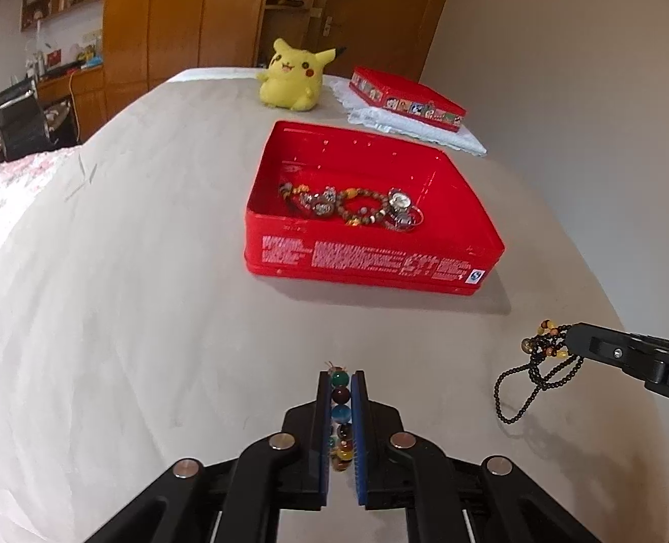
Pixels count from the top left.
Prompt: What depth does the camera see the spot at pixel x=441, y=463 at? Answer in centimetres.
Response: 6.3 centimetres

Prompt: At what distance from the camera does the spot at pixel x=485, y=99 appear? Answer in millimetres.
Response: 1482 millimetres

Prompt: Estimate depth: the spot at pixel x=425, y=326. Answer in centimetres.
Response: 28.1 centimetres

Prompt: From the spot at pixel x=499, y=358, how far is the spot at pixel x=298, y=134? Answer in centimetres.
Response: 37.8 centimetres

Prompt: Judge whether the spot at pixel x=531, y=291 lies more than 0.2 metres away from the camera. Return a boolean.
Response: True

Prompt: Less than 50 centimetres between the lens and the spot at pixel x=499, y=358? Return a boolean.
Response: True

